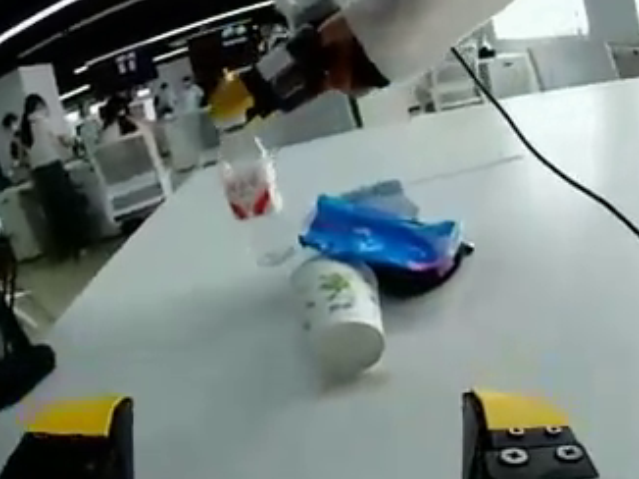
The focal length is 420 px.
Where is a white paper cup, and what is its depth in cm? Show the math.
Position in the image: (340, 315)
Opposite edges: (303, 324), (379, 304)
Apparent size = √((379 − 303)² + (324 − 304)²) = 79 px
Real size ≈ 5.5 cm
Depth = focal length × real size ÷ apparent size = 420 × 5.5 ÷ 79 = 29.2 cm
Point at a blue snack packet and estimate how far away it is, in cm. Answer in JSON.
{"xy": [381, 236], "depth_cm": 35.8}
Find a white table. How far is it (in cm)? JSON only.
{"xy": [581, 279], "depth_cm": 29.9}
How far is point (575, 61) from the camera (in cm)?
276.3
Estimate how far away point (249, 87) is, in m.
0.375
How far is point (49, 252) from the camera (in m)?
3.670
